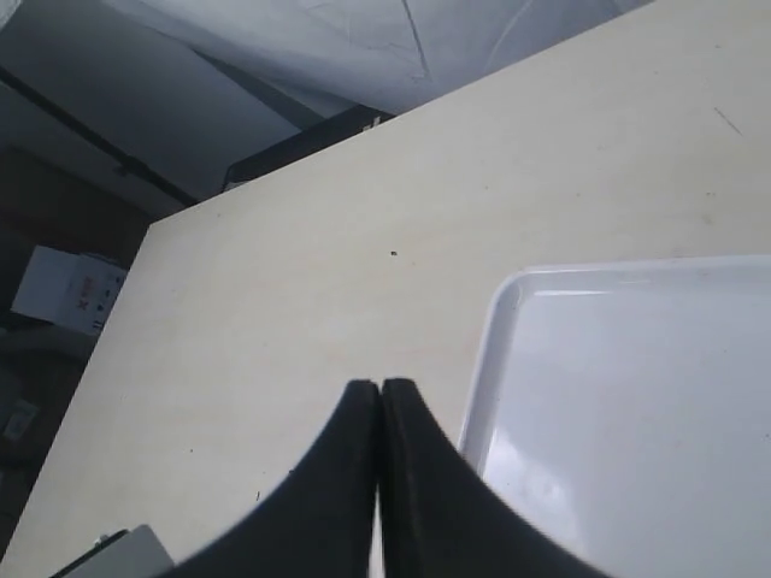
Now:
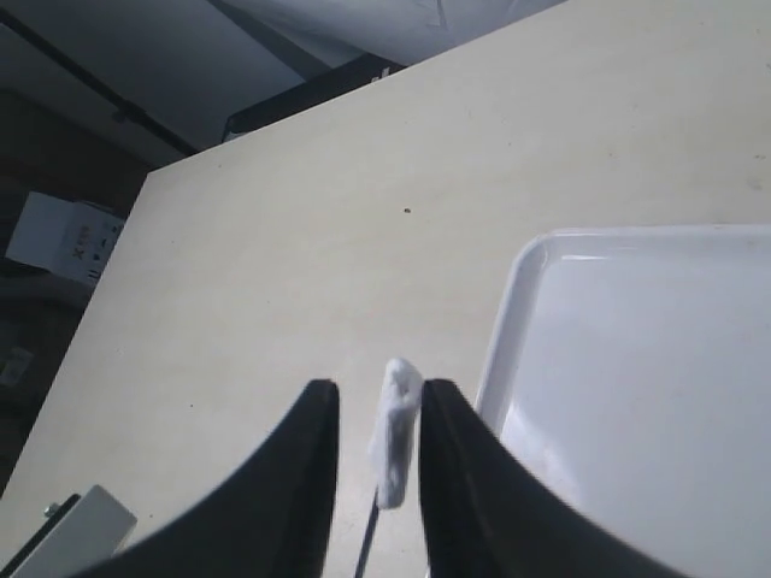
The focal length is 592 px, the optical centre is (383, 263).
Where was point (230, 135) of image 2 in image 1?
[230, 185]
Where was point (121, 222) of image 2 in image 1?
[123, 272]
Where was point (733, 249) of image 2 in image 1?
[690, 281]
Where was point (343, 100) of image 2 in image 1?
[334, 150]
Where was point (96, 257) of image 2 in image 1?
[100, 307]
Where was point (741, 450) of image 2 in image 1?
[705, 472]
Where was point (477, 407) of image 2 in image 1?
[462, 440]
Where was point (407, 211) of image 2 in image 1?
[394, 254]
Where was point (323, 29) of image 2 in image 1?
[314, 84]
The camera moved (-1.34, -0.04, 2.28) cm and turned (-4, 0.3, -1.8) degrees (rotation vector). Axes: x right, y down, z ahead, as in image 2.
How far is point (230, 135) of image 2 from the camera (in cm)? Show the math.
Same point in image 1: (230, 185)
Lens distortion: small
Without the rotation = (230, 185) rotated by (4, -0.3, 1.8) degrees = (228, 137)
Shift in x = 228 - 230 = -2 px, too small to triangulate
Depth ≈ 141.9 cm
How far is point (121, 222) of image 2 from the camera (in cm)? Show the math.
Same point in image 1: (123, 272)
Lens distortion: small
Without the rotation = (123, 272) rotated by (4, -0.3, 1.8) degrees = (119, 222)
Shift in x = 119 - 121 = -2 px, too small to triangulate
Depth ≈ 188.0 cm
